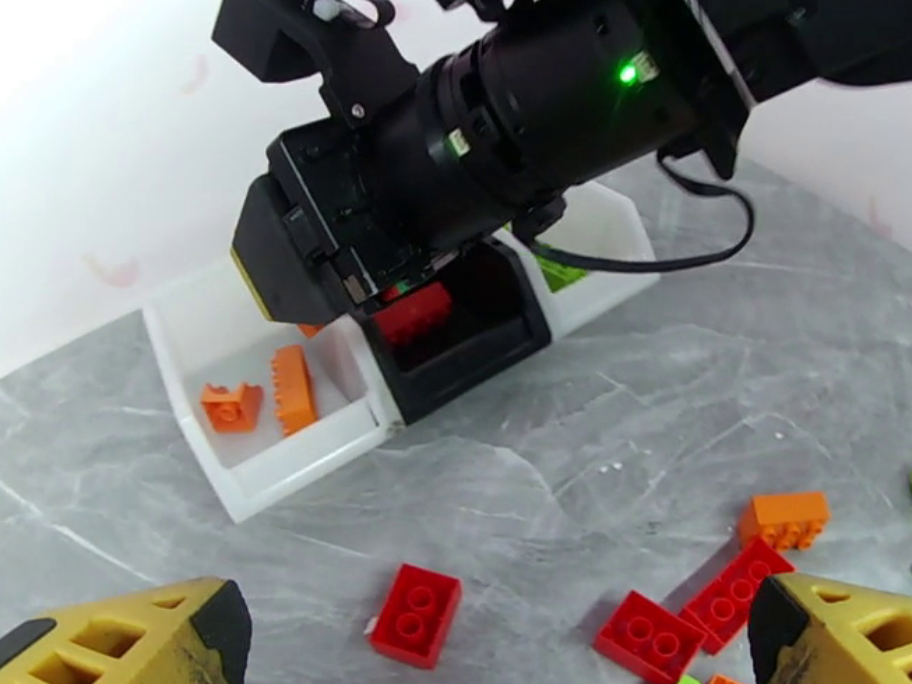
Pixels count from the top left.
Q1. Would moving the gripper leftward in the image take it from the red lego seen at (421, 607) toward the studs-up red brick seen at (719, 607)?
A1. no

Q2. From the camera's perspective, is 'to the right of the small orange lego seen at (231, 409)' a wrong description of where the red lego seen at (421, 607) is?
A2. no

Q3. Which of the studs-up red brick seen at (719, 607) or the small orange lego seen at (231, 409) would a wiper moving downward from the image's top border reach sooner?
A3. the small orange lego

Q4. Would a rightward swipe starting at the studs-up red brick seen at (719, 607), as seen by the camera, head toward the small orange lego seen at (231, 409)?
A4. no

